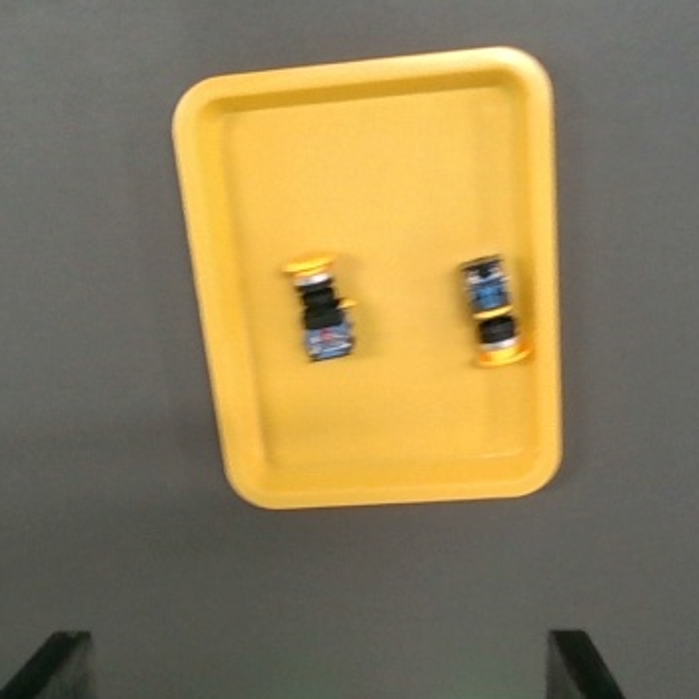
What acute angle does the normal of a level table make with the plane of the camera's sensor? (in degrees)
74

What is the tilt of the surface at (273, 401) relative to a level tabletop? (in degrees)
1

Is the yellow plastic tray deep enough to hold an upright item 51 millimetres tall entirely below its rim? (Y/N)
N

